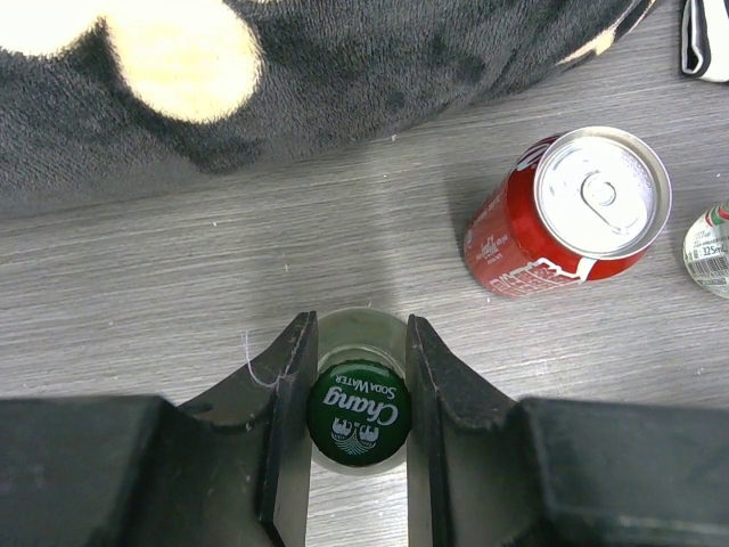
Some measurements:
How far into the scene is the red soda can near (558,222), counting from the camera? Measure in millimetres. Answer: 172 mm
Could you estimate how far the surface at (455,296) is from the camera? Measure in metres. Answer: 0.282 m
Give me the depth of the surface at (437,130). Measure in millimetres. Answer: 297 mm
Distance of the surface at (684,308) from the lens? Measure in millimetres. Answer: 280 mm
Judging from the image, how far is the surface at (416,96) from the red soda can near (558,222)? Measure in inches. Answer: 3.1 in
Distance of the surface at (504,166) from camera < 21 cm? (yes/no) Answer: No
